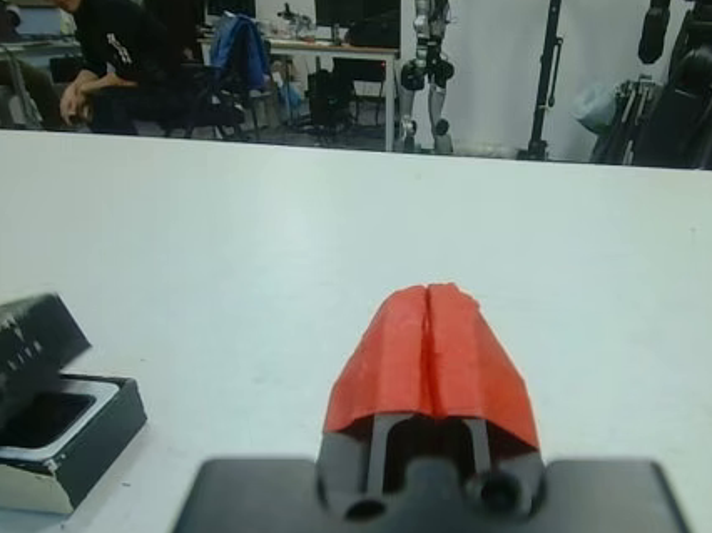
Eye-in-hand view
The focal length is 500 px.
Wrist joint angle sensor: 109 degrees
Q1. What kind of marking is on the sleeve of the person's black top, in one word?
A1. Lettering

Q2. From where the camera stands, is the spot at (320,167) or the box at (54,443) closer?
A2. The box at (54,443) sits closer.

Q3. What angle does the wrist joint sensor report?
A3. The wrist joint sensor reports 109 degrees.

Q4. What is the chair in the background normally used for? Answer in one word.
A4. Sitting

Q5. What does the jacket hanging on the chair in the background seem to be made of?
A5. It seems to be made of fabric.

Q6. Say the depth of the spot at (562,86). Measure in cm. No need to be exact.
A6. Roughly 267 cm.

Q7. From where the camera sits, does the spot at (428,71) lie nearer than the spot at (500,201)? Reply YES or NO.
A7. NO

